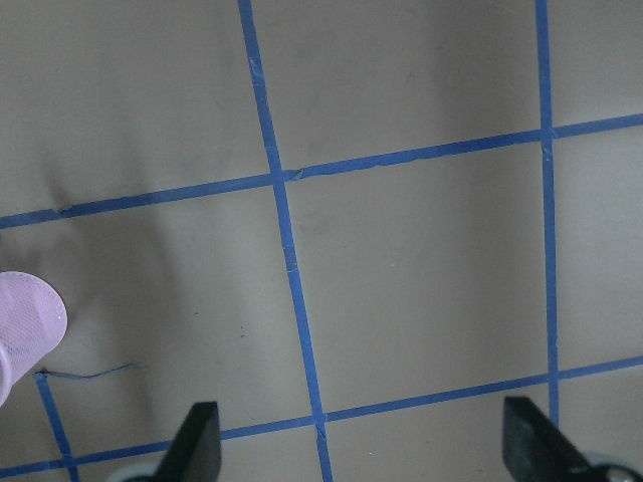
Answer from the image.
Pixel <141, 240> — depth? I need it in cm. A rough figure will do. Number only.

41

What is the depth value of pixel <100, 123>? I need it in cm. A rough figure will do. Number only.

38

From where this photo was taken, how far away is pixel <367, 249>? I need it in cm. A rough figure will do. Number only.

42

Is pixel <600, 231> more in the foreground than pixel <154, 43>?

no

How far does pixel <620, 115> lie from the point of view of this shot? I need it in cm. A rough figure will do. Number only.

41

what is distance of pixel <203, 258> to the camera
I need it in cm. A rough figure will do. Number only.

41

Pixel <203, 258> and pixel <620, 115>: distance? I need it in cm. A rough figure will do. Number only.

39

